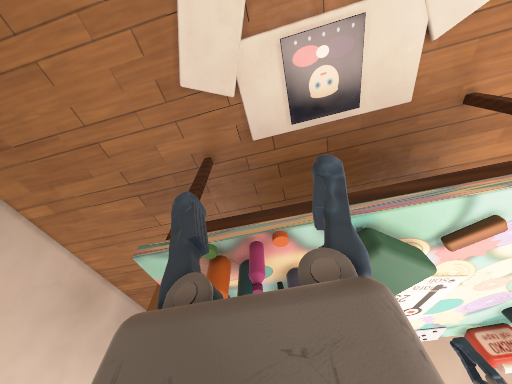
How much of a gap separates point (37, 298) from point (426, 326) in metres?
2.482

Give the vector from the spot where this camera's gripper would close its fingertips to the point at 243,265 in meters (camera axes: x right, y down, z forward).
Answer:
(-0.035, 0.214, 0.419)

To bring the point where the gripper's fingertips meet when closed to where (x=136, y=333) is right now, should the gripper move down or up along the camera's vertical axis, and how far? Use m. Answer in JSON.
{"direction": "down", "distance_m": 0.039}

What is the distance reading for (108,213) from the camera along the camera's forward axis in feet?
4.664

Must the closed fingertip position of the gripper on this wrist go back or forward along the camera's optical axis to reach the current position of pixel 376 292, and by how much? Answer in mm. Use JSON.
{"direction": "back", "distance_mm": 83}

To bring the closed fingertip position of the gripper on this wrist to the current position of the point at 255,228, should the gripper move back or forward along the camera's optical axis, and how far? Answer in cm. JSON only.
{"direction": "forward", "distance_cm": 40.1}

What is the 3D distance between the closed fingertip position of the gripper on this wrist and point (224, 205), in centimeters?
129.8

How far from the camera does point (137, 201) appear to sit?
1361 mm

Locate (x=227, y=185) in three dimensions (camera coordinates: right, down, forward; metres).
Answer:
(-0.195, -0.044, 1.294)

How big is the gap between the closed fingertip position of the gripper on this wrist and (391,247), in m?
0.473

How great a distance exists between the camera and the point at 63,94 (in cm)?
95.8

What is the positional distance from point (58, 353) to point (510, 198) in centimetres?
265.0

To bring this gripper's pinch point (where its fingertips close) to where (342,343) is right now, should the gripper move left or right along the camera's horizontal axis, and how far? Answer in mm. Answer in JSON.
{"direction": "right", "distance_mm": 17}

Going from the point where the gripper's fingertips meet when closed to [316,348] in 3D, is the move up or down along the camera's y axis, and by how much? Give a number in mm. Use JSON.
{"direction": "down", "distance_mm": 33}

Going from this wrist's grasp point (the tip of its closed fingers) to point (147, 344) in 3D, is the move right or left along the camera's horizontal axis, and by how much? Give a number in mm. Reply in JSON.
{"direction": "left", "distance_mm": 25}

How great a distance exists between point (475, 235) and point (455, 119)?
0.967m

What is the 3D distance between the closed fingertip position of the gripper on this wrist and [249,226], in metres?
0.425

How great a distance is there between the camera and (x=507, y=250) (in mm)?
561

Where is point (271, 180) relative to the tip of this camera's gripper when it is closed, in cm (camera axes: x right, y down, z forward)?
(10.5, -7.4, 115.4)

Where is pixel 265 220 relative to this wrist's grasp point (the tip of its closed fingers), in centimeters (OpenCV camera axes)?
(3.0, 9.0, 45.6)
